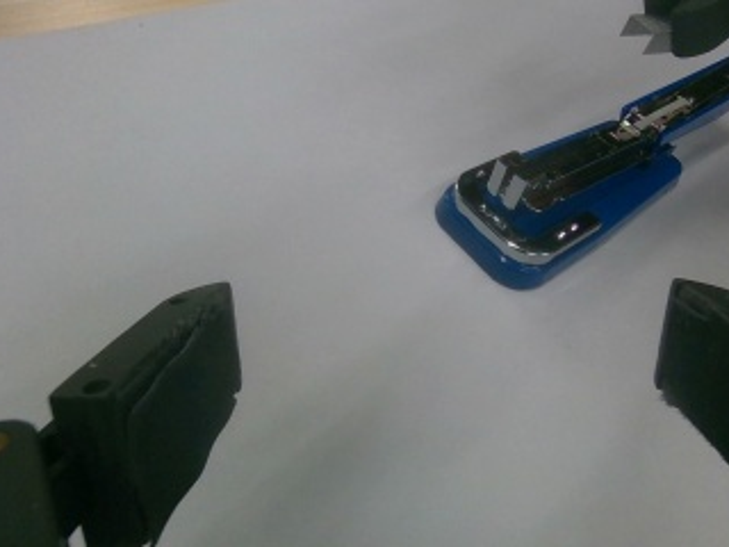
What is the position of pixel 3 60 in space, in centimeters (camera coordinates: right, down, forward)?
(-17.4, -10.3, 25.1)

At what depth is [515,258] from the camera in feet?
0.624

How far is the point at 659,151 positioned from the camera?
0.763ft

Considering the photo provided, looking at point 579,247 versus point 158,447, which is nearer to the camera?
point 158,447

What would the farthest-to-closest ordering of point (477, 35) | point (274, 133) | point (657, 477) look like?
point (477, 35) → point (274, 133) → point (657, 477)

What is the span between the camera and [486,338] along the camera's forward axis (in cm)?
18.0

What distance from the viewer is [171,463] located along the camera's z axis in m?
0.073

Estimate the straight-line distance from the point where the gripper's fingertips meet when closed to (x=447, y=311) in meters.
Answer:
0.075

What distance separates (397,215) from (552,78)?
16.4 centimetres

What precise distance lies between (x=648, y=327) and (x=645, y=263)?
36 millimetres

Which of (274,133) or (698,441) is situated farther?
(274,133)

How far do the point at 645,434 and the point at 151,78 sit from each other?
0.270 m

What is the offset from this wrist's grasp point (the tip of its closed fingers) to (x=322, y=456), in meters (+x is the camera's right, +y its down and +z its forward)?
(-0.030, 0.048, 0.038)

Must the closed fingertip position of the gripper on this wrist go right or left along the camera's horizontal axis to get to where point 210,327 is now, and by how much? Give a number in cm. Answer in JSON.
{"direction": "left", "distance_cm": 4.3}

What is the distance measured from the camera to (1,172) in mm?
207

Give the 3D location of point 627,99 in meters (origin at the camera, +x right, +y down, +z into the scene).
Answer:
(0.163, -0.108, 0.294)

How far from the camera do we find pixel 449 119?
0.261m

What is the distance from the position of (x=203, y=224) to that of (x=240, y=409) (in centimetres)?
8.0

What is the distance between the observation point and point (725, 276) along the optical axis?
21.1cm

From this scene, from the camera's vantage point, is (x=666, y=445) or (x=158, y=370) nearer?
(x=158, y=370)

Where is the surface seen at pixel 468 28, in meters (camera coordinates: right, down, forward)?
(0.070, -0.164, 0.326)

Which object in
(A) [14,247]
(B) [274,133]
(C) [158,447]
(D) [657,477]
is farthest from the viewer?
(B) [274,133]

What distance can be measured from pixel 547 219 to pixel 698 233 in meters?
0.092

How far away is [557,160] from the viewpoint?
0.197 metres

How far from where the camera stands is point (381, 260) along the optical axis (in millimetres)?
198

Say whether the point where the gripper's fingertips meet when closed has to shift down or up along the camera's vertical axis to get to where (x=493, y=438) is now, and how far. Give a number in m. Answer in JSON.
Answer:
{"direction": "down", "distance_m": 0.046}
